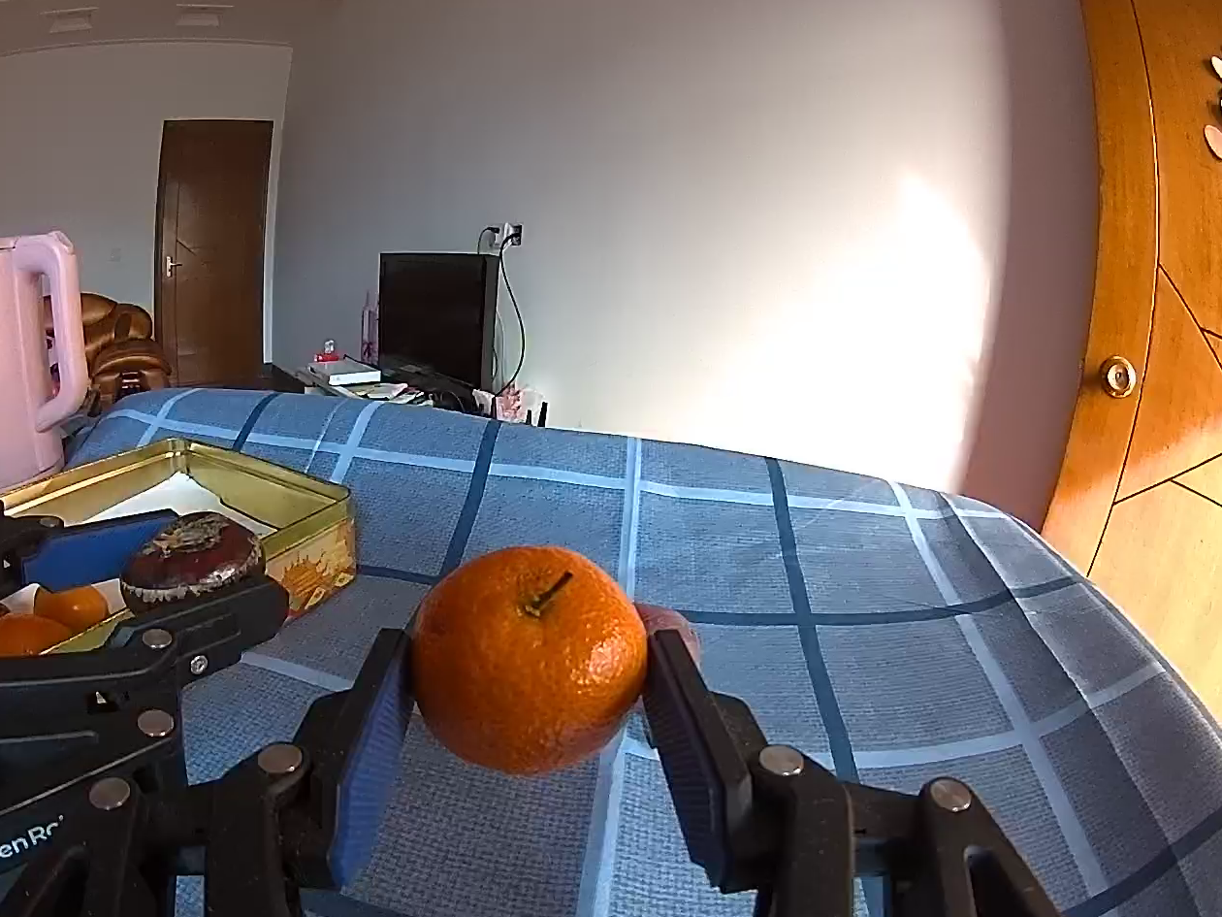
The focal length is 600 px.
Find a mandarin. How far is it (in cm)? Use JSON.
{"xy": [526, 646], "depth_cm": 10.0}
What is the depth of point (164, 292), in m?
3.593
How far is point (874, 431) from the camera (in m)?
1.078
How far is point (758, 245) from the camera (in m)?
1.201
